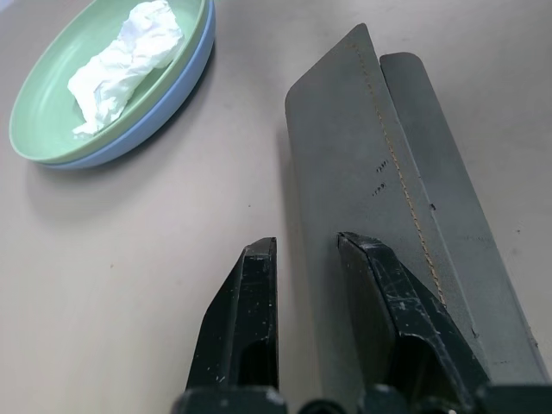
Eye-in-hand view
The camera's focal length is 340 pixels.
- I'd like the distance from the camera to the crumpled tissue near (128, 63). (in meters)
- 0.228 meters
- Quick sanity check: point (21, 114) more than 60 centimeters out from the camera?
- no
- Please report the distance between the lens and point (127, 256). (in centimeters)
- 19.5 centimeters
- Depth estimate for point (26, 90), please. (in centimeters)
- 26.5 centimeters
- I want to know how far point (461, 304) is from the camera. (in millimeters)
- 81 millimeters
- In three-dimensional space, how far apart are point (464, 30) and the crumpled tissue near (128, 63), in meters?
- 0.202 meters
